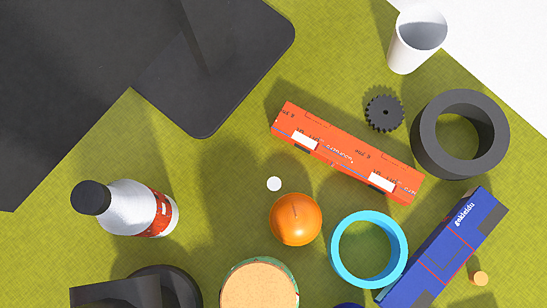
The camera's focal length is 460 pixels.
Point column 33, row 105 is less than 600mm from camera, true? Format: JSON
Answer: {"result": true}
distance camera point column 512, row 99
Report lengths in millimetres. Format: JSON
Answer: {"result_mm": 1431}
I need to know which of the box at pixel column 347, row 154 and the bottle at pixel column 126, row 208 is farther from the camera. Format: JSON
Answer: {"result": "box"}
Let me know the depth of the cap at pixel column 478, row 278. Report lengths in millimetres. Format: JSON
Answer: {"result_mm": 591}
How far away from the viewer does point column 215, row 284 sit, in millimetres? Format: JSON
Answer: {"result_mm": 611}
